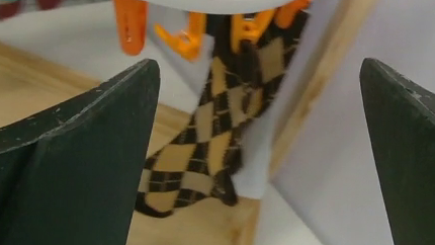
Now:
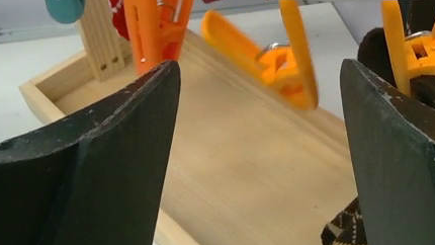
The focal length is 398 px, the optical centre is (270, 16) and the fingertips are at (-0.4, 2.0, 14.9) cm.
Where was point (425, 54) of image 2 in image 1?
[249, 29]
